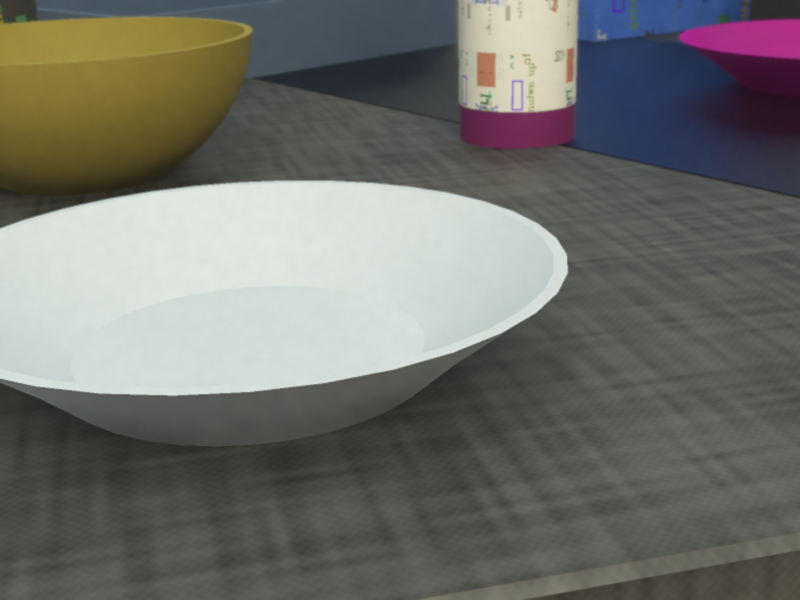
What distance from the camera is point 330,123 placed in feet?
1.733

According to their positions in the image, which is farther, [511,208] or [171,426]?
[511,208]

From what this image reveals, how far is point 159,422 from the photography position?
0.210 m

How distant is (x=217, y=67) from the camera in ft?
1.307

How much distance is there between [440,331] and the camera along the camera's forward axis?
262 mm

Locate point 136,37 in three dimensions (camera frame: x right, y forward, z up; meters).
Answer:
(-0.113, 0.487, 0.113)

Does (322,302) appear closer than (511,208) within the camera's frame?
Yes

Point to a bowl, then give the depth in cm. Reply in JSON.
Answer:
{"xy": [112, 99], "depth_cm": 37.3}

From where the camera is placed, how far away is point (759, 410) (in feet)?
0.764

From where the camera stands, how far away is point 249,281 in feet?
0.994

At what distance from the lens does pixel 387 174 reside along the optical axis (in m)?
0.432

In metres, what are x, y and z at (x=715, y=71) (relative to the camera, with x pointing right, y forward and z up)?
(0.177, 0.635, 0.128)

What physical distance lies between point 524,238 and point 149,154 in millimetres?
179

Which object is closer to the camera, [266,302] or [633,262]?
[266,302]

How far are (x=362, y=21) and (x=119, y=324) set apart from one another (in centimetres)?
47.1

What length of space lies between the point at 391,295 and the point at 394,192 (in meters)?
0.037

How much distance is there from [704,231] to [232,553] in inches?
8.42

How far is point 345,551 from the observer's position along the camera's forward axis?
0.615 feet
